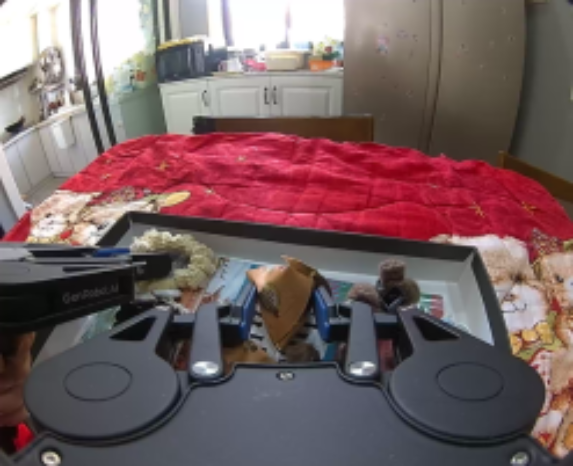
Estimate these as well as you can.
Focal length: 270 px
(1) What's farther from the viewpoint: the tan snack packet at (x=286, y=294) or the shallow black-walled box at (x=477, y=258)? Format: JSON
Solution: {"result": "shallow black-walled box"}
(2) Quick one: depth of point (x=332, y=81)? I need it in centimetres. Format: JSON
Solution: {"result_cm": 138.8}
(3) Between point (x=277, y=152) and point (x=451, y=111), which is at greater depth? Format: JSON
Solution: {"result": "point (x=451, y=111)"}
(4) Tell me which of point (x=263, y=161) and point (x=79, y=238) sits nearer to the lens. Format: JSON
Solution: {"result": "point (x=79, y=238)"}
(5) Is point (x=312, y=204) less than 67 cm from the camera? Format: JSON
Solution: {"result": true}
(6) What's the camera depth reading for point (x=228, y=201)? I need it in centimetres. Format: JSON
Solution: {"result_cm": 31.1}
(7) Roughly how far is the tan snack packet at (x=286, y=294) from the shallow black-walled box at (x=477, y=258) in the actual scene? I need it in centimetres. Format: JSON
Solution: {"result_cm": 15.5}
